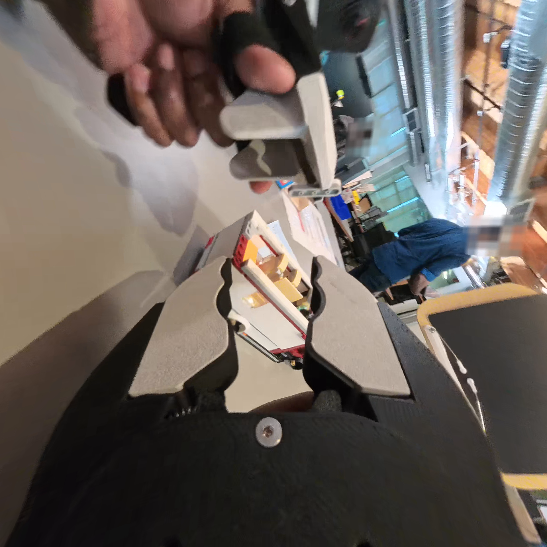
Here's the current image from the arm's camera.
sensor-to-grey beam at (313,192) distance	14 cm
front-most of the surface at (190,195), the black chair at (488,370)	the surface at (190,195)
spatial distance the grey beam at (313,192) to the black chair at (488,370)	56 cm
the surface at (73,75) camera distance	18 cm
